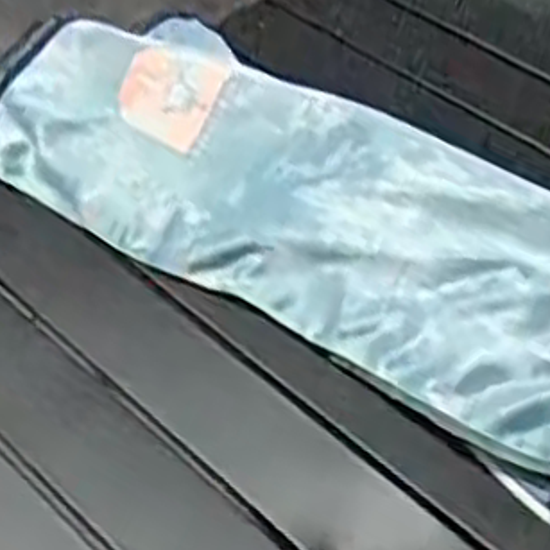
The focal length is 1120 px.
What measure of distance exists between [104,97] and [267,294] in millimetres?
186

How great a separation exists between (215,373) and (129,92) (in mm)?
208

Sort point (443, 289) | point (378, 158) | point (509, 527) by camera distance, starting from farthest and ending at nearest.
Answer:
point (378, 158)
point (443, 289)
point (509, 527)

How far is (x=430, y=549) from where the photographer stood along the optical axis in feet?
1.579

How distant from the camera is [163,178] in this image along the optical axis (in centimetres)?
66.3

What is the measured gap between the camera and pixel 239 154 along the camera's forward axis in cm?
65.9

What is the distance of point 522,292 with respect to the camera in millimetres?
535

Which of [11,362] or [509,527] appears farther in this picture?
[11,362]

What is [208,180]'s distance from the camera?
65.3cm

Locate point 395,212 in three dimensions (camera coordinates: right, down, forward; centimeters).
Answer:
(6.4, -3.3, 59.4)

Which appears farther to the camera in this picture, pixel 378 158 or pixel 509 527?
pixel 378 158

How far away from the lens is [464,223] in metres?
0.580

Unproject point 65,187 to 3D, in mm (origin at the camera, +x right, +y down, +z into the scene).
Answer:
(-120, -50, 669)

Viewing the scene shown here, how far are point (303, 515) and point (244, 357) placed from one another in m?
0.100

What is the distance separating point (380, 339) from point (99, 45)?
0.948 ft

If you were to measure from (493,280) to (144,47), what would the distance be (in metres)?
0.282

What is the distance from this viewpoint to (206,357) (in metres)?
0.580

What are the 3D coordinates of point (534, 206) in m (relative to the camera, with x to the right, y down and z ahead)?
(0.136, -0.036, 0.581)

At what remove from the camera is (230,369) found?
0.573 meters

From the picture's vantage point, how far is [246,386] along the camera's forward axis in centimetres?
56.4

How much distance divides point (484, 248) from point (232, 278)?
0.135 meters

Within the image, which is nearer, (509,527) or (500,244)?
(509,527)

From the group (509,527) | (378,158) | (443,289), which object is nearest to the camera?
(509,527)
